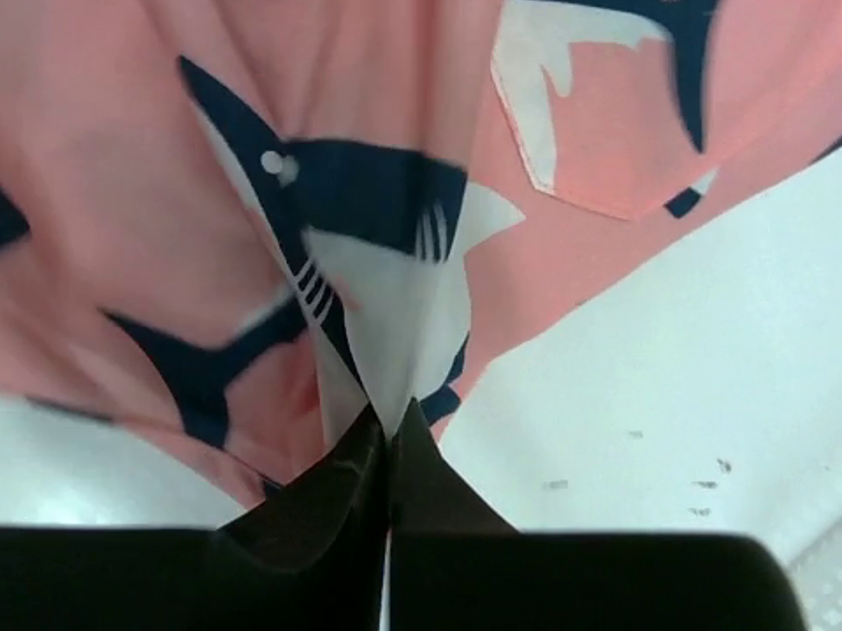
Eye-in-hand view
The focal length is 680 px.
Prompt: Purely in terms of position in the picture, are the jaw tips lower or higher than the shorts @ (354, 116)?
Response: The jaw tips are lower in the picture.

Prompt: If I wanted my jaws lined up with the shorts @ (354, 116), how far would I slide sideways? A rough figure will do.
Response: About 1 cm left, I think.

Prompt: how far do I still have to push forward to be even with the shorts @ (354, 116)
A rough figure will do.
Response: Approximately 6 cm.

